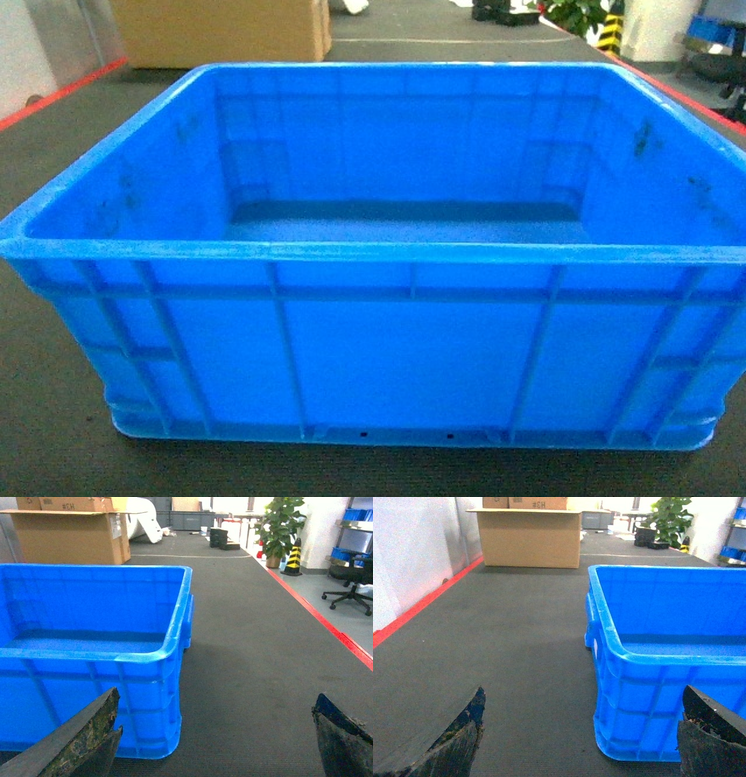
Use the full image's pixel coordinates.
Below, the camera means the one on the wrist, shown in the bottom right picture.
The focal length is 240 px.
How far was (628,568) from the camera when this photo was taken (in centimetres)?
47.6

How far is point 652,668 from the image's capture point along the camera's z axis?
0.22m

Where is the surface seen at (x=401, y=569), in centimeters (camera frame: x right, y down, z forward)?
(-49.0, -21.9, 70.2)

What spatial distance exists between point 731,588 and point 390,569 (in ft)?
2.82

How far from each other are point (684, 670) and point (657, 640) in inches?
13.66

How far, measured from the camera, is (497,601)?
77.2 cm

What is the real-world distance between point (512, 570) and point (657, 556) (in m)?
0.92

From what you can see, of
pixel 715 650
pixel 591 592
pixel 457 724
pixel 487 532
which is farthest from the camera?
pixel 487 532

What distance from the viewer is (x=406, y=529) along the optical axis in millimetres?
719

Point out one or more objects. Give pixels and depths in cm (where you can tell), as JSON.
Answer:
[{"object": "box", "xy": [664, 648], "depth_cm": 52.2}, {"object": "big cardboard carton", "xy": [529, 538]}]

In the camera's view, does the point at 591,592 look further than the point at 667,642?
No

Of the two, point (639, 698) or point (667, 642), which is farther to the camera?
point (667, 642)

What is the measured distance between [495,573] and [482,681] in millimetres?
717

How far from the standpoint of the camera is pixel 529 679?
0.44m

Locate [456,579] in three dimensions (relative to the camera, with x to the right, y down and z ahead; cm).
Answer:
(-44.6, -25.6, 96.1)

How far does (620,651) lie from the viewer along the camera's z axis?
22.2 centimetres

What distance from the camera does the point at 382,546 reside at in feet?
2.07

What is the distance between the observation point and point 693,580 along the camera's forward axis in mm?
493
